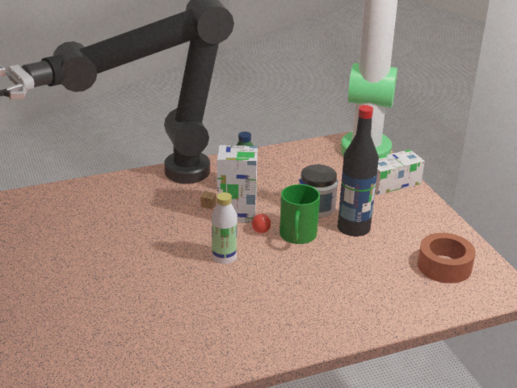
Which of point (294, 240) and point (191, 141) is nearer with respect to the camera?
point (294, 240)

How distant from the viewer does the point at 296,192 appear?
1.854m

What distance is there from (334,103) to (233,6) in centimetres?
95.7

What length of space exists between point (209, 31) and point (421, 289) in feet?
2.380

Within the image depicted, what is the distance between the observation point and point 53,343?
1547 mm

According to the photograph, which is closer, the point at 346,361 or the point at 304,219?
the point at 346,361

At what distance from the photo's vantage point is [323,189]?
6.147 feet

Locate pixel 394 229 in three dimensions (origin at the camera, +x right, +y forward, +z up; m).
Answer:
(0.309, 1.888, -0.080)

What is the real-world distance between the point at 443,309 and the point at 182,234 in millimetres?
589

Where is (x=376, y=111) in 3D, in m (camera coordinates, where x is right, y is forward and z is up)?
(0.296, 2.076, 0.205)

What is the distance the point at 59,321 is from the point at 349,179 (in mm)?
669

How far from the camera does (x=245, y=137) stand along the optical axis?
75.28 inches

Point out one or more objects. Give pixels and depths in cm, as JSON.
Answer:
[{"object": "box", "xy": [238, 179], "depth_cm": 183.2}]

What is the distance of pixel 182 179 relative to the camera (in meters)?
2.019

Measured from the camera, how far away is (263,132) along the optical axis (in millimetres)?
4022

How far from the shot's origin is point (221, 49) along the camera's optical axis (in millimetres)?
4865

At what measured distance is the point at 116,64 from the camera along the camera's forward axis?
1.893 m
